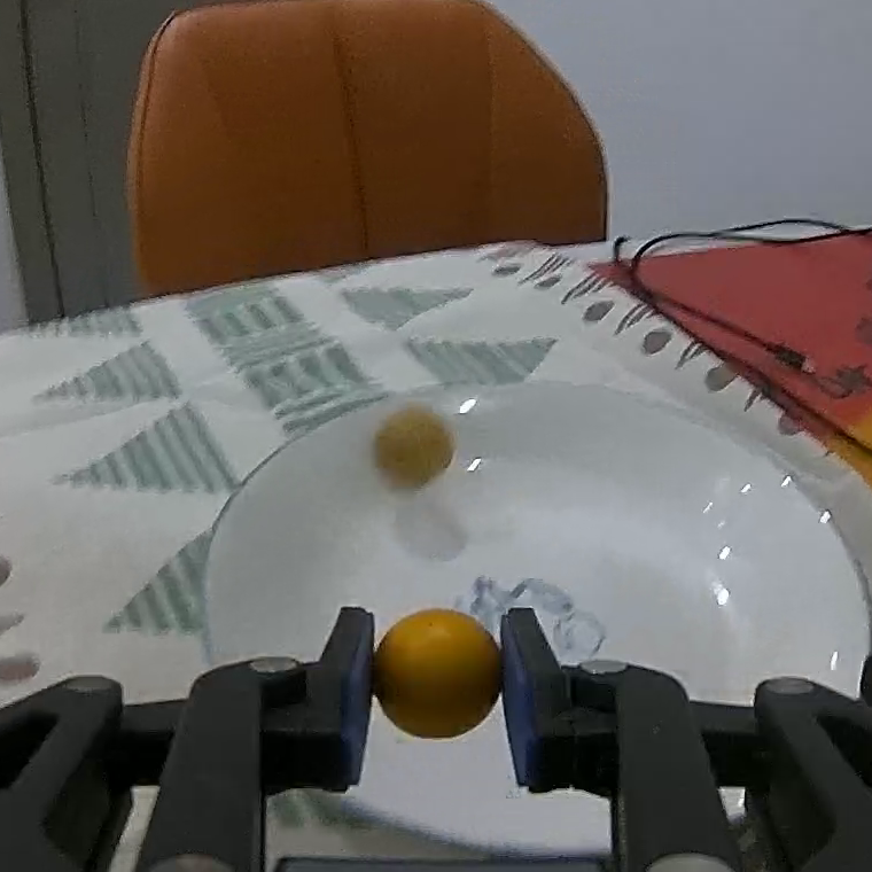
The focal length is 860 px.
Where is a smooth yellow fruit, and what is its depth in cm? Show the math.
Pixel: (435, 662)
Opposite edges: (437, 609), (437, 737)
Apparent size = 737 - 609 = 128 px
True size ≈ 2.1 cm
Depth = focal length * true size / apparent size = 860 * 2.1 / 128 = 14.1 cm
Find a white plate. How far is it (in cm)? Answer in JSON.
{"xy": [658, 543], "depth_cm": 30.6}
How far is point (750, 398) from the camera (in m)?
0.374
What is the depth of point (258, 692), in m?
0.096
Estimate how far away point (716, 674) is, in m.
0.256
